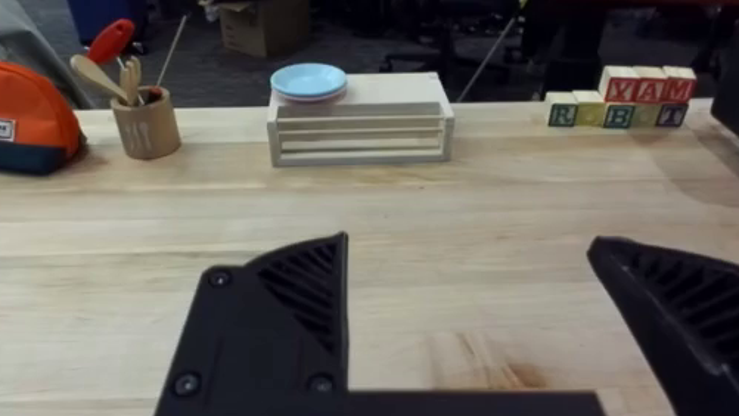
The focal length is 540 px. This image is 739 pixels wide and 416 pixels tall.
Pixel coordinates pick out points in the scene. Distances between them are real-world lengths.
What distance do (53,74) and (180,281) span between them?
1063 mm

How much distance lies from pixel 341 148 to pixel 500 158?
16.7 cm

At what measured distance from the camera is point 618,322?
388mm

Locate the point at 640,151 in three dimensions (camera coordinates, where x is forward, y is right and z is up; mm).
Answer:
(581, 288, 60)

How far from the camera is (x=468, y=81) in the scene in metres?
2.92

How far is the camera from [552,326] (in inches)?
15.10

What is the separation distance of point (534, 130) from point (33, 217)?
52.3cm

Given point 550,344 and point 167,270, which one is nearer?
point 550,344

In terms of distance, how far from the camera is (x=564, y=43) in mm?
1744

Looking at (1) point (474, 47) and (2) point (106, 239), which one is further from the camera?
(1) point (474, 47)

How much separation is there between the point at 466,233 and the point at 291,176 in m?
0.19

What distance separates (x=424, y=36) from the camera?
325.3 cm

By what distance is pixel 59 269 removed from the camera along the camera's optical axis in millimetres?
426

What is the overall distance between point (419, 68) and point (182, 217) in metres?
2.70

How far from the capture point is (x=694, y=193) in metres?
0.52

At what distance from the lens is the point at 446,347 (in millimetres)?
368

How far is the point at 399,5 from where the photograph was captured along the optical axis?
2.77m

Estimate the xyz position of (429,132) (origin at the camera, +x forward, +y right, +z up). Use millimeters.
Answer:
(545, 61, 77)

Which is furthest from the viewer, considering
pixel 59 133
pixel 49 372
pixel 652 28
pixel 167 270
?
pixel 652 28

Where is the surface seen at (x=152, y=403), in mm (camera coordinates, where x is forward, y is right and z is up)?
(330, -135, -121)

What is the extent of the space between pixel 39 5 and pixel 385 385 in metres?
4.73

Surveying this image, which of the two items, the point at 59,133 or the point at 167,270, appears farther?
the point at 59,133

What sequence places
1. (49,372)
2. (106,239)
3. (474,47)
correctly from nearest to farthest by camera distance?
(49,372), (106,239), (474,47)
